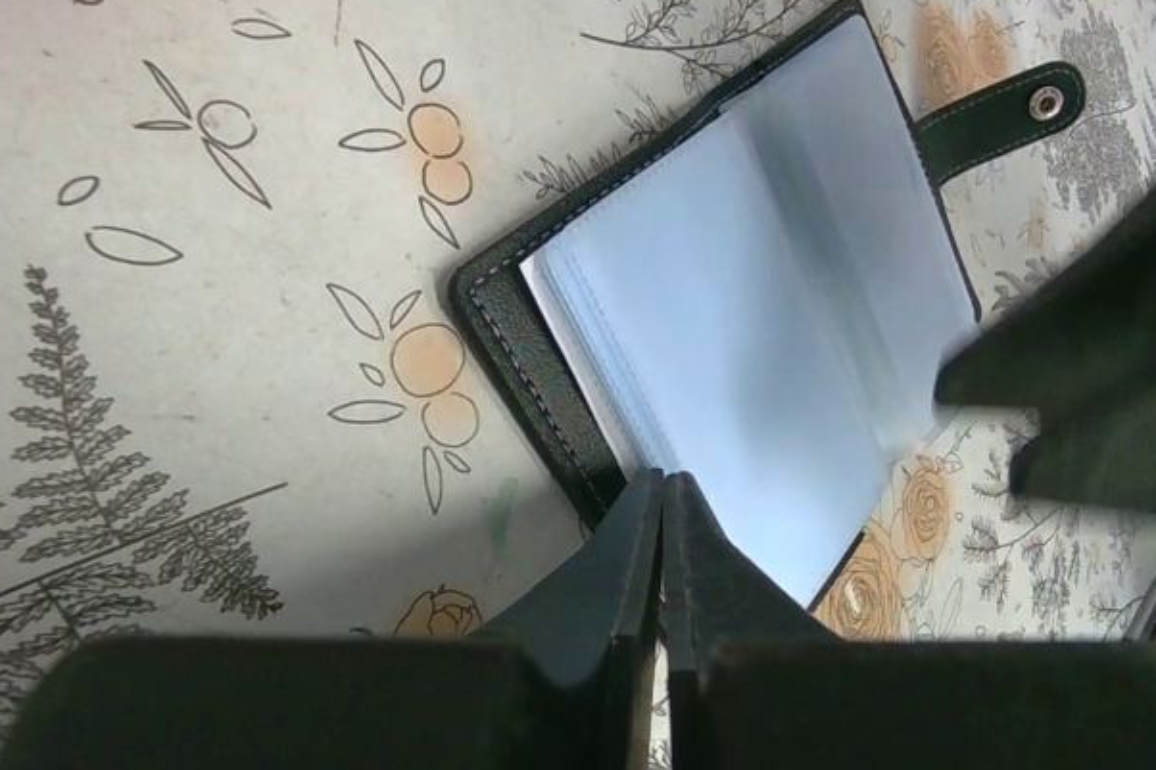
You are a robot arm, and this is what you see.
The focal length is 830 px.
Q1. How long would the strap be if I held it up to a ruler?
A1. In real life, the strap is about 1.9 in long.

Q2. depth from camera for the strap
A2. The strap is at a depth of 9.2 in.

